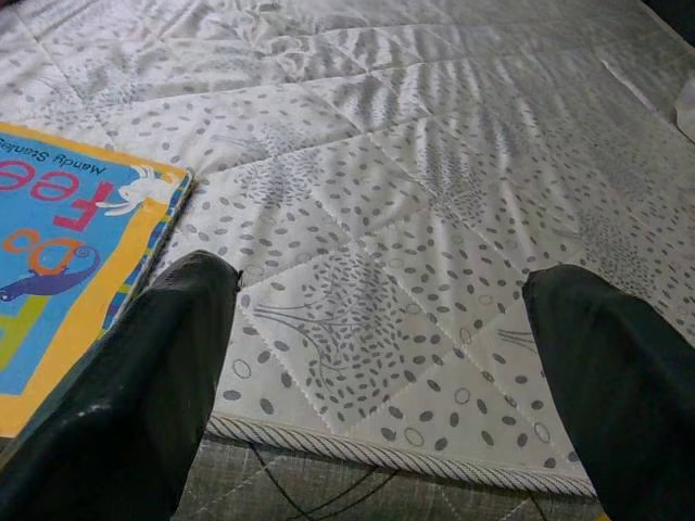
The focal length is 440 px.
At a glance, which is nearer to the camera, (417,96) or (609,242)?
(609,242)

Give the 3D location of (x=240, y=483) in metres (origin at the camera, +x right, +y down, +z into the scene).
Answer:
(-0.051, 0.108, 0.211)

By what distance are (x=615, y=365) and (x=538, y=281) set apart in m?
0.031

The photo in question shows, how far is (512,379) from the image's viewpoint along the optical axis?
27.3 centimetres

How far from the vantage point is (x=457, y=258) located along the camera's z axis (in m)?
0.331

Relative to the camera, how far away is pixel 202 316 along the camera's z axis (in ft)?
0.253

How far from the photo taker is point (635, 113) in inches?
26.29

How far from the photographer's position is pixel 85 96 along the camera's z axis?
1.116 feet

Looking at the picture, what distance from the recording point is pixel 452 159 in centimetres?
42.2

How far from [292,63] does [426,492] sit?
0.411m

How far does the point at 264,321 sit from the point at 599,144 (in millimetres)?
498

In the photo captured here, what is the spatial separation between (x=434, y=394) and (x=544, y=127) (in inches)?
16.20

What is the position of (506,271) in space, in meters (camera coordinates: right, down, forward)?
(0.121, 0.011, 0.336)

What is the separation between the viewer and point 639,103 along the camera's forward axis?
0.698 meters

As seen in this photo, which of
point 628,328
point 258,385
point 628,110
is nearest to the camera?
point 628,328

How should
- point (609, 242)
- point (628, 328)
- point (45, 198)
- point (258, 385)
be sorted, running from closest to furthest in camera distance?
point (628, 328) < point (258, 385) < point (45, 198) < point (609, 242)

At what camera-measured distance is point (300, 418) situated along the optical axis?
0.223m

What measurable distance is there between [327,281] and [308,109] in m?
0.201

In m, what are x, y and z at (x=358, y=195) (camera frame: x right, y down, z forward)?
(0.009, -0.049, 0.347)

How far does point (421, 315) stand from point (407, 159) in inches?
6.76

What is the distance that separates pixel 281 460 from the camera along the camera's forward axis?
21.3 centimetres

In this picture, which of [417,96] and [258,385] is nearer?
[258,385]

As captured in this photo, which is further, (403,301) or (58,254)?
(403,301)
